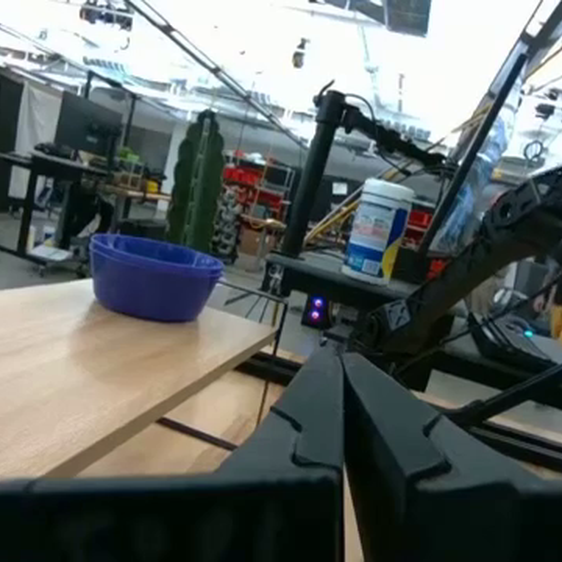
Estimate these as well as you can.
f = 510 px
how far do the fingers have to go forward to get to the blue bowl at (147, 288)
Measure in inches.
Around 12.1 inches forward.

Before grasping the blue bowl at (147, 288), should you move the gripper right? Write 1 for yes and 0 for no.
0

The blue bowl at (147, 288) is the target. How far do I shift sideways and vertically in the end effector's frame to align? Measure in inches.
The gripper should go 5.5 inches left and 3.6 inches down.

